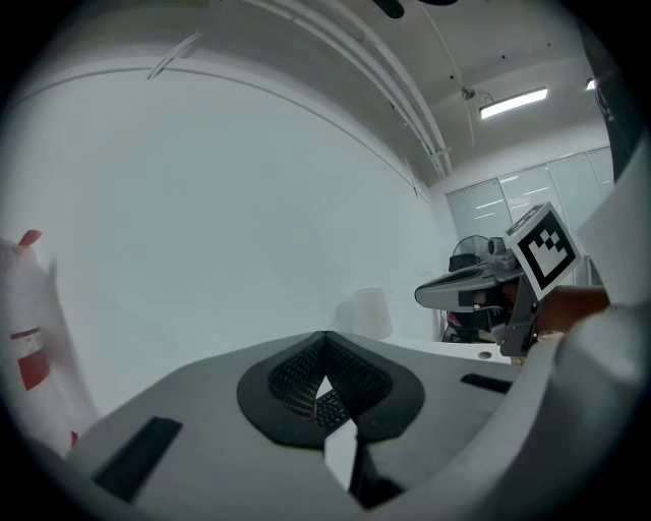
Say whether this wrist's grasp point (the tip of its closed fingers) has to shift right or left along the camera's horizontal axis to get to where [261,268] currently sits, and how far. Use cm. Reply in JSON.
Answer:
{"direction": "left", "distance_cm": 18.3}

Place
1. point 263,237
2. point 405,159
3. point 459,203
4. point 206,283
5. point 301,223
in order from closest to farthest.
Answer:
point 206,283
point 263,237
point 301,223
point 405,159
point 459,203

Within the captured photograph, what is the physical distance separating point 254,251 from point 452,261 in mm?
1886

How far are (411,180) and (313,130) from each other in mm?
1615

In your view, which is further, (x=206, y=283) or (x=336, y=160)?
(x=336, y=160)

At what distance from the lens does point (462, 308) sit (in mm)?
135

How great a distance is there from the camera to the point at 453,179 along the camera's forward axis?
7.048 feet

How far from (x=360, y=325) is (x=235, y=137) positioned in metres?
0.802

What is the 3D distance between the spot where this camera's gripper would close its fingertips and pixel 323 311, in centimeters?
43.9

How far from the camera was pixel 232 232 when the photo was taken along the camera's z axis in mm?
378

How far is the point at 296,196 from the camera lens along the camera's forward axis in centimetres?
53.5

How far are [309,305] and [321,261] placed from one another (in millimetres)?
167

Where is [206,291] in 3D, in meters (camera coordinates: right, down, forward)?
(-0.282, 0.078, 0.315)

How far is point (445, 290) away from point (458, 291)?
16mm

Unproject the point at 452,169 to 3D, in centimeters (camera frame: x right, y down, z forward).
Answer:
(235.4, -164.9, 208.4)

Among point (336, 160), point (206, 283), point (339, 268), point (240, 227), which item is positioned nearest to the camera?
point (206, 283)

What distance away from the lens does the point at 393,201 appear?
111.3 cm

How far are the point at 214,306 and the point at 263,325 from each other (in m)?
0.140

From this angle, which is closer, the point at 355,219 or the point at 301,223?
the point at 301,223

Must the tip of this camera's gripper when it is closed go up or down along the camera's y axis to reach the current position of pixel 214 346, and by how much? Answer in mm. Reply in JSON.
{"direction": "down", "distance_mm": 160}

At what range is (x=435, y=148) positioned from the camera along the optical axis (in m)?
1.610

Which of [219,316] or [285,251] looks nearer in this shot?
[219,316]

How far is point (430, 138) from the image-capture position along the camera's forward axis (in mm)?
1462

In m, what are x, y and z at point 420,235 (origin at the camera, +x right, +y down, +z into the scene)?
(1.027, -0.251, 1.460)

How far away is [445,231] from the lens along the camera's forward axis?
232.8 centimetres

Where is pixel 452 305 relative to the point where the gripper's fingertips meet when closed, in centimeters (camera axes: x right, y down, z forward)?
(14.2, 0.1, 3.5)

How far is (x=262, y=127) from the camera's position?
478 mm
